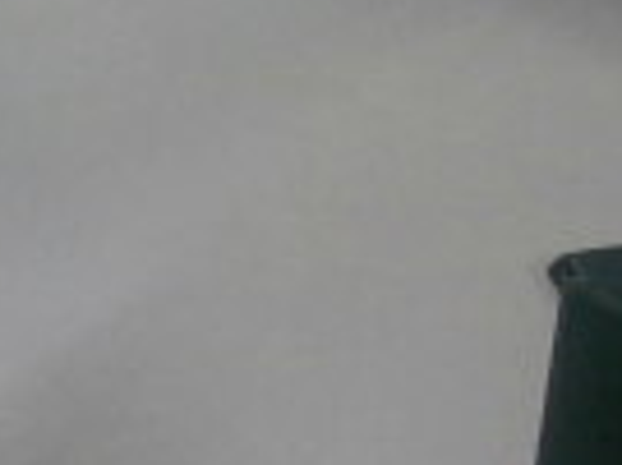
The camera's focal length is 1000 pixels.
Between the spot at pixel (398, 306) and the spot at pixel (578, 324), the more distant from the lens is the spot at pixel (398, 306).
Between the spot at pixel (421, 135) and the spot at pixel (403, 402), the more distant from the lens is the spot at pixel (421, 135).
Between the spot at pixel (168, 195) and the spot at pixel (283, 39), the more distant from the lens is the spot at pixel (283, 39).
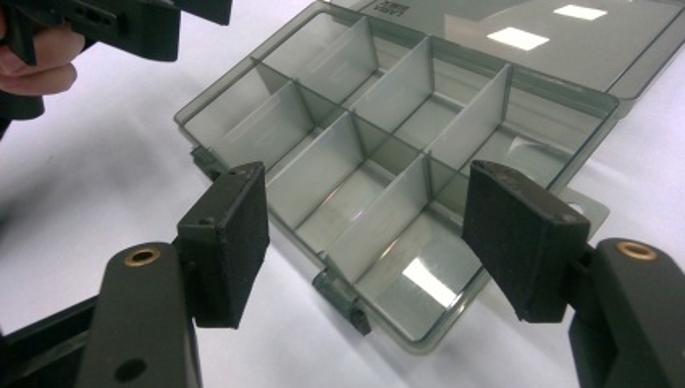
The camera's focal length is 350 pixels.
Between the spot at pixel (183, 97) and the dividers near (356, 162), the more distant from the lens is the spot at pixel (183, 97).
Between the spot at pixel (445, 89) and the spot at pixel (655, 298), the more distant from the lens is the spot at pixel (445, 89).
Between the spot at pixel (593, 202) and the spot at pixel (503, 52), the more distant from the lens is the spot at pixel (503, 52).
